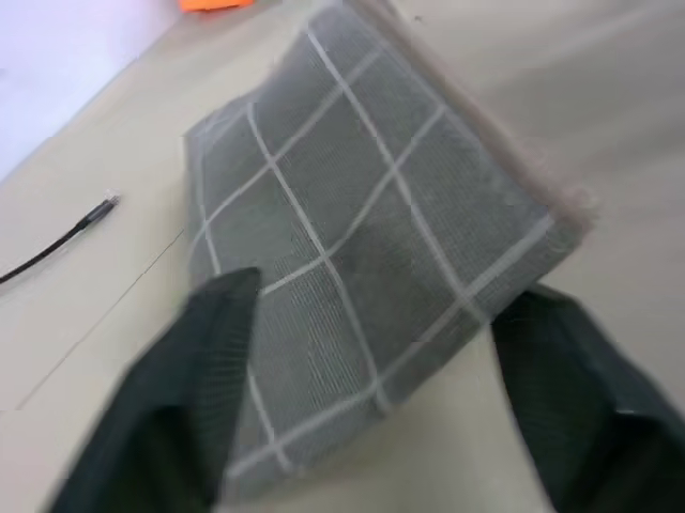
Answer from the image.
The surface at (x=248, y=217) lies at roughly 17.6 cm from the camera.
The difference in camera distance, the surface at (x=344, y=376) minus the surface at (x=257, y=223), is -5.9 cm.
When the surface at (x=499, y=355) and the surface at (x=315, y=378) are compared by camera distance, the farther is the surface at (x=315, y=378).
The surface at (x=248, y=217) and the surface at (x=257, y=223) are 0.8 cm apart.
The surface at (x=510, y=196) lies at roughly 7.6 cm from the camera.
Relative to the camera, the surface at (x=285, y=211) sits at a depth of 16.0 cm.
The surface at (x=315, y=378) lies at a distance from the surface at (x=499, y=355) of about 5.6 cm.
